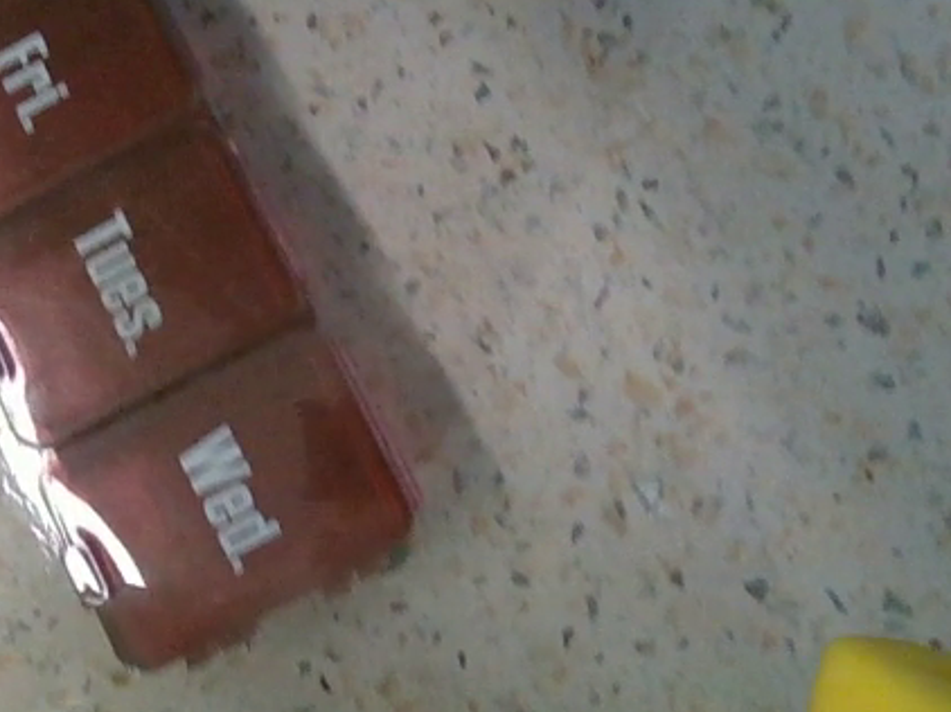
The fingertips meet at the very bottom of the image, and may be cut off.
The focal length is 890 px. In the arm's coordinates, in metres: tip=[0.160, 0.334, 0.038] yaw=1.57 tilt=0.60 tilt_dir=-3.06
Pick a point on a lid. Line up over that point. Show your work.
Lid: pixel (138, 276)
Going straight down, the gripper lands at: (379, 639)
Error right in the picture ≈ -0.028 m
Error up in the picture ≈ 0.047 m
Picture right, in the arm's axes = (cos(yaw), sin(yaw)) = (cos(1.57), sin(1.57)) = (0.001, 1.000)
Picture up, in the arm's axes = (-sin(yaw), cos(yaw)) = (-1.000, 0.001)
Move = error right × picture right + error up × picture up = -0.028 × (0.001, 1.000) + 0.047 × (-1.000, 0.001) = (-0.047, -0.028) m
Target = tip + move = (0.160, 0.334) + (-0.047, -0.028) = (0.113, 0.306) m
Length of the move = √((-0.047)² + (-0.028)²) = 0.055 m
Lined up before moving (within 0.02 m)? 0.055 ≥ 0.02, so no
